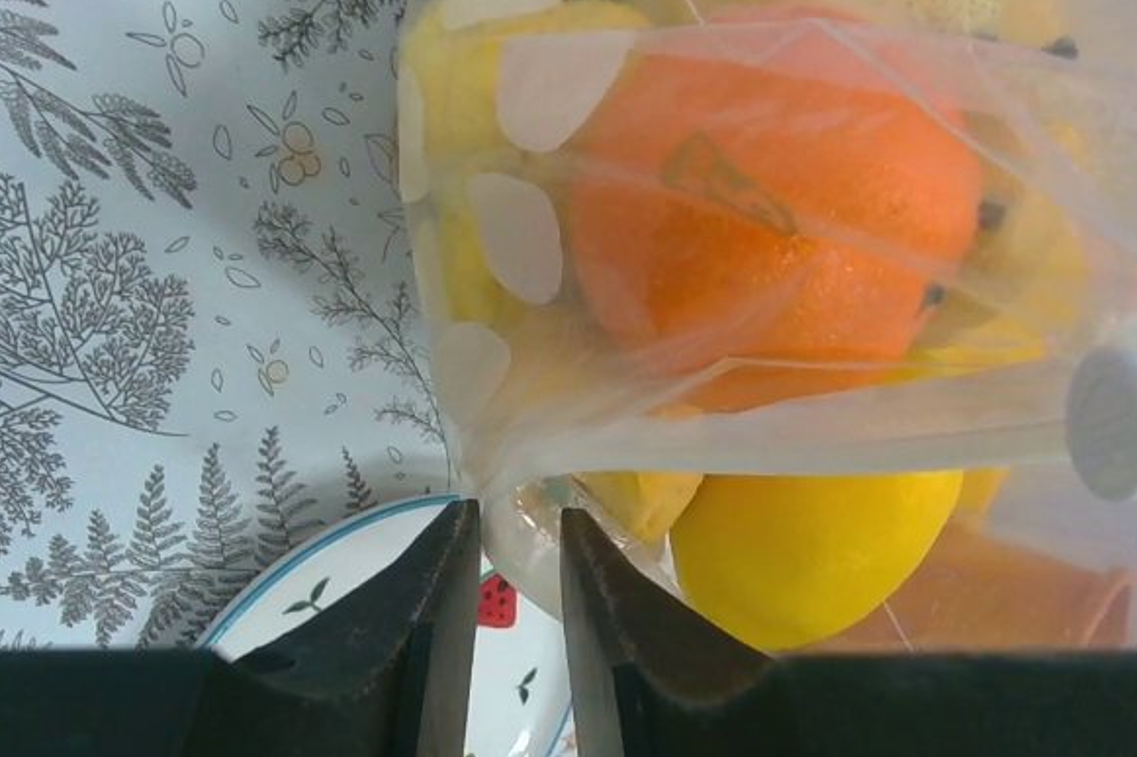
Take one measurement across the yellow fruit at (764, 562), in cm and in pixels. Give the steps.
True size ≈ 6.3 cm
Edges: (676, 565), (921, 559)
Apparent size = √((921 − 676)² + (565 − 559)²) = 245 px
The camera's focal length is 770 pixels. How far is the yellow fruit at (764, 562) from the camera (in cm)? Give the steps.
Depth = focal length × true size / apparent size = 770 × 6.3 / 245 = 19.8 cm
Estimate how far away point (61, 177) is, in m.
0.193
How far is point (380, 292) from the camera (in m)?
0.263
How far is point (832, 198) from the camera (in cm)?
13.6
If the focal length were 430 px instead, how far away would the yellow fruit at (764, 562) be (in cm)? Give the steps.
Depth = focal length × true size / apparent size = 430 × 6.3 / 245 = 11.1 cm
